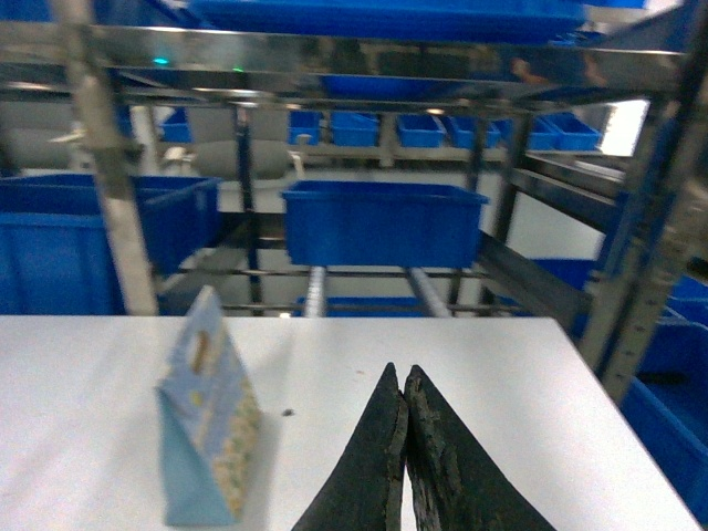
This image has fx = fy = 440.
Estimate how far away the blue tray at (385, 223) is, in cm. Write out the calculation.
Physical size: about 43.0 cm
Opposite edges: (285, 222), (477, 225)
Apparent size = sqrt((477 - 285)^2 + (225 - 222)^2) = 192 px
Depth = focal length * physical size / apparent size = 440 * 43.0 / 192 = 98.5 cm
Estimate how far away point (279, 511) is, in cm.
36.1
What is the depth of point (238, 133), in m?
1.136
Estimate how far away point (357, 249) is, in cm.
101.1
